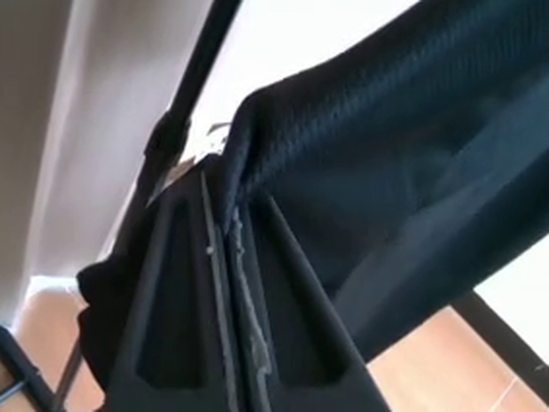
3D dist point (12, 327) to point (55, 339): 94 mm
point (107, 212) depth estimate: 1164 mm
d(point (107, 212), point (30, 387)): 386 mm
